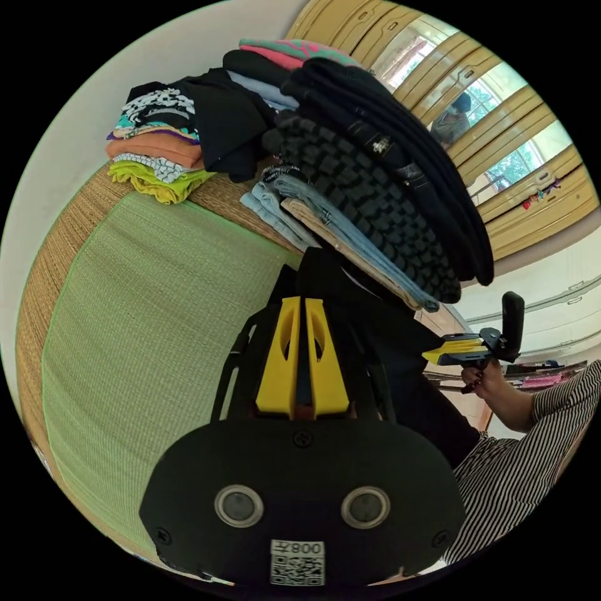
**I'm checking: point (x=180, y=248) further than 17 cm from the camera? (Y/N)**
Y

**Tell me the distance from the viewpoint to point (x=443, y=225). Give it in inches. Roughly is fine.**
7 in

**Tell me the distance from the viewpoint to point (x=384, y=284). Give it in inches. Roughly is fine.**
14 in

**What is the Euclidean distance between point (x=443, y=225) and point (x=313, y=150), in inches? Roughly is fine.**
8 in

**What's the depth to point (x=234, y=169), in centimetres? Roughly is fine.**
25 cm

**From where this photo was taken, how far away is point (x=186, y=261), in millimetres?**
293 mm

